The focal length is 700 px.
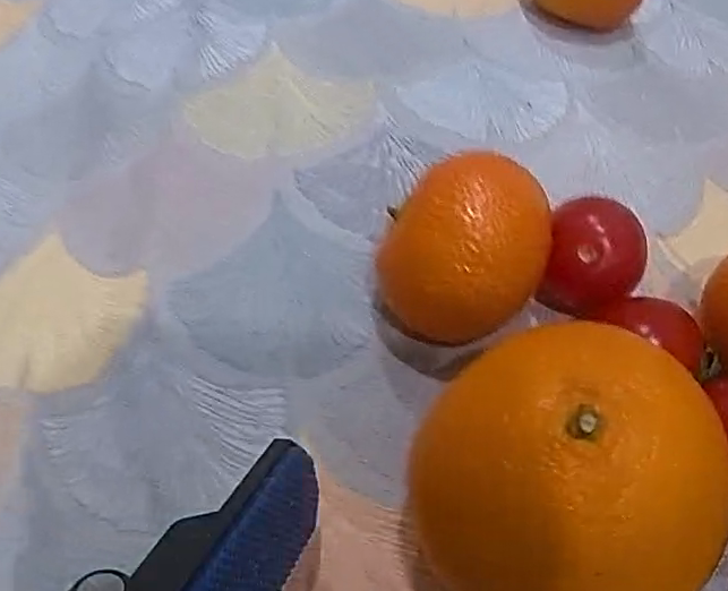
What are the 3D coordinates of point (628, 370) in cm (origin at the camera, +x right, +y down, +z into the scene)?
(4.1, 1.2, 10.3)

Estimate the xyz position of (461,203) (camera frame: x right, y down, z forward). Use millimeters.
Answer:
(20, -19, 140)

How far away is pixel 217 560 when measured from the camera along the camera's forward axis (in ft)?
0.289

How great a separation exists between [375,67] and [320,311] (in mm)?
93

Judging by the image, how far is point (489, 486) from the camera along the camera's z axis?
99mm

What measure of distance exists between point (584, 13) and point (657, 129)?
0.055 m

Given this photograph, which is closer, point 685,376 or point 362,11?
point 685,376

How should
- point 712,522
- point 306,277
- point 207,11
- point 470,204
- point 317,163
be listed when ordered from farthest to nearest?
point 207,11, point 317,163, point 306,277, point 470,204, point 712,522

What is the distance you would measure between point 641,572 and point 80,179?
0.564ft

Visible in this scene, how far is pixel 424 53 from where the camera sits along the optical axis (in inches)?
8.79

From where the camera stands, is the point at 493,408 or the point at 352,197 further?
the point at 352,197

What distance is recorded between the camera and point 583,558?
0.092 metres

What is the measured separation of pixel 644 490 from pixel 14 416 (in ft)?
0.445

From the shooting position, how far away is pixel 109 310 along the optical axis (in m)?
0.165

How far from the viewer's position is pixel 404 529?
0.452 ft

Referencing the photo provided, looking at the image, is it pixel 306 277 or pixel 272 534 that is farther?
pixel 306 277

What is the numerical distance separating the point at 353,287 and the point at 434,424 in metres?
0.066

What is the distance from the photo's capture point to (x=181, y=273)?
172 millimetres

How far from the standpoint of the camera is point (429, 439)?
0.111 meters

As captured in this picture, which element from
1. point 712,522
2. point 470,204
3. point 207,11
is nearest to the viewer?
point 712,522

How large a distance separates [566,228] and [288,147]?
8.5 centimetres

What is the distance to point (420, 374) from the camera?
158mm

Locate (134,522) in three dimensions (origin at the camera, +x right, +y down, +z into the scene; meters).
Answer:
(-0.051, 0.046, 0.137)
